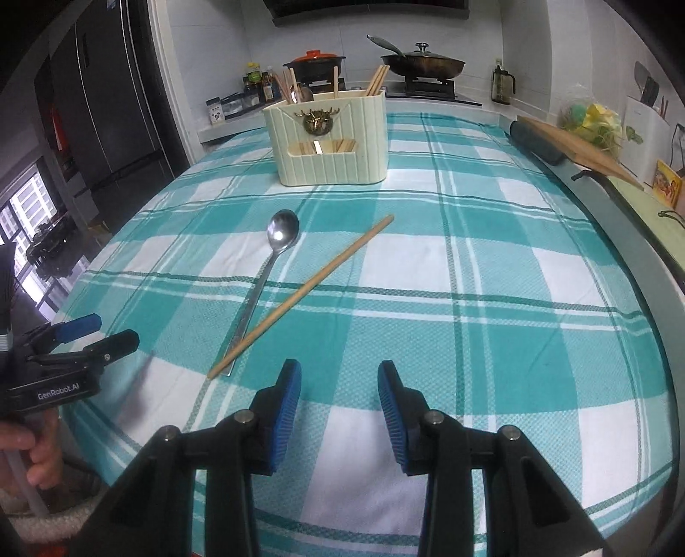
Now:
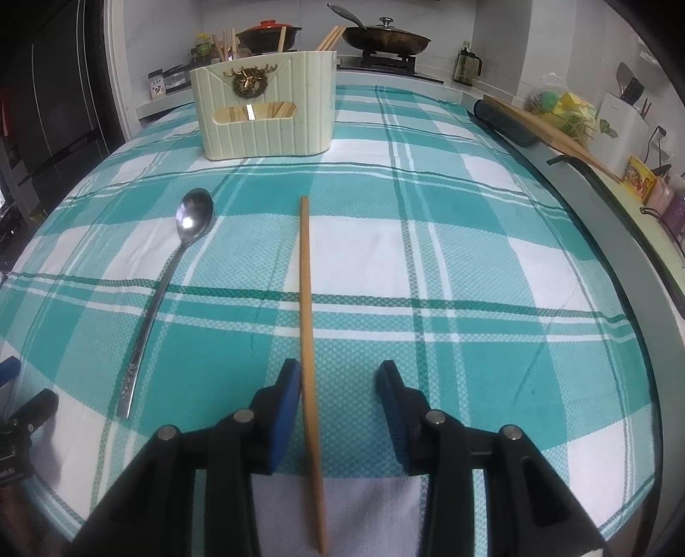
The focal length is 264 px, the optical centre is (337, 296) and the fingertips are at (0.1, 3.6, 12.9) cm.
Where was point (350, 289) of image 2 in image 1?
[407, 286]
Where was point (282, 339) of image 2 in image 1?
[359, 318]
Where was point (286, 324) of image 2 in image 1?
[361, 308]
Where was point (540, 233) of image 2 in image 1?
[563, 243]
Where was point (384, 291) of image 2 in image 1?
[432, 287]
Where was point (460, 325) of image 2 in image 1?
[487, 312]
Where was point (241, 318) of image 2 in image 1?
[328, 304]
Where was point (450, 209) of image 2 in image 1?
[485, 226]
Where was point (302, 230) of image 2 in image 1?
[369, 244]
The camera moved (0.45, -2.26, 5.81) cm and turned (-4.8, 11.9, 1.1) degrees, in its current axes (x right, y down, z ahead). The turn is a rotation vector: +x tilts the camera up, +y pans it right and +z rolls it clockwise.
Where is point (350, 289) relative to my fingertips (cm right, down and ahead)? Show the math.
Match in image 1: (407, 286)
Lens distortion: small
With the camera's turn undone = (407, 286) rotated by (4.8, -11.9, -1.1) degrees = (350, 264)
Disparity in y = 264 - 289 = -25 px
Pixels from centre = 264 - 296 = -32 px
Depth = (focal length * move down - pixels from centre * move ahead) / disparity = (264 * (-2.26) - (-32) * 5.81) / (-25) = (-596.64 - (-185.92)) / (-25) = -410.72 / (-25) = 16.4 cm
Right of the camera = (x - centre x) * depth / focal length = (350 - 337) * 16.4 / 264 = 0.8 cm
Down from the camera = (y - centre y) * depth / focal length = (289 - 296) * 16.4 / 264 = -0.4 cm
From the fingertips = (right, down, depth) - fingertips = (0.8, -0.4, 16.4) - (0.1, 3.6, 12.9) = (0.7, -4.0, 3.5) cm
If I closed now, would that point be between the fingertips? no
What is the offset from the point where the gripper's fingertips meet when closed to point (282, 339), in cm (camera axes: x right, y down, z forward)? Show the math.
Match in image 1: (359, 318)
Lens distortion: small
With the camera's turn undone = (359, 318) rotated by (4.8, -11.9, -1.1) degrees = (304, 296)
Disparity in y = 296 - 339 = -43 px
Pixels from centre = 296 - 296 = 0 px
Depth = (focal length * move down - pixels from centre * move ahead) / disparity = (264 * (-2.26) - 0 * 5.81) / (-43) = (-596.64 - 0) / (-43) = -596.64 / (-43) = 13.9 cm
Right of the camera = (x - centre x) * depth / focal length = (282 - 337) * 13.9 / 264 = -2.9 cm
Down from the camera = (y - centre y) * depth / focal length = (339 - 296) * 13.9 / 264 = 2.3 cm
From the fingertips = (right, down, depth) - fingertips = (-2.9, 2.3, 13.9) - (0.1, 3.6, 12.9) = (-3.0, -1.3, 1.0) cm
If I closed now, would that point be between the fingertips? maybe
